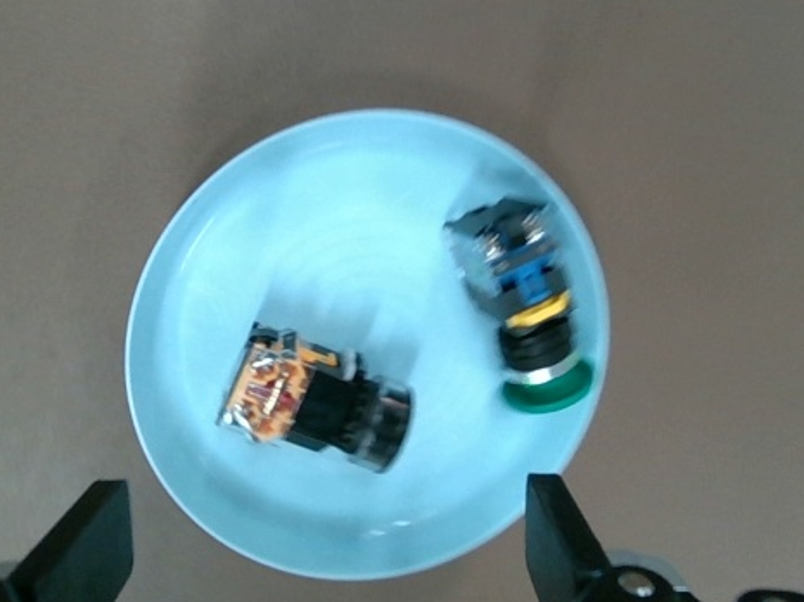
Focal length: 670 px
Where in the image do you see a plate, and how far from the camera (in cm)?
(332, 217), 25.8 centimetres

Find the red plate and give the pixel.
No red plate in this image

